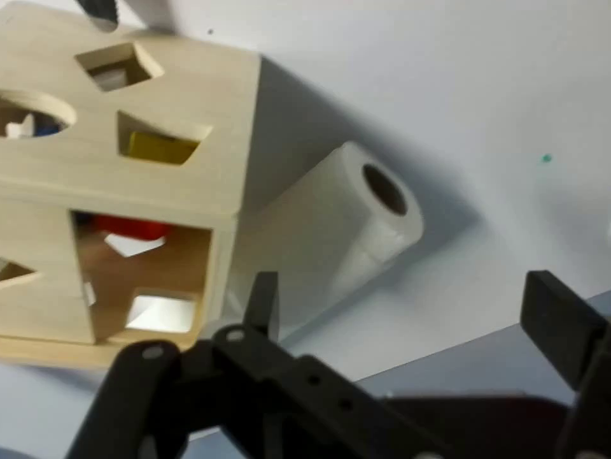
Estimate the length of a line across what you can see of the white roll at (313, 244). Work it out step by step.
Actual span ~ 15.2 cm
Edges: (233, 304), (400, 179)
Apparent span = sqrt((400 - 233)**2 + (304 - 179)**2) = 209 px
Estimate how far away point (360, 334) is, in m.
0.520
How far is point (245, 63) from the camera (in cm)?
27.0
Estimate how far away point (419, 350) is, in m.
0.548
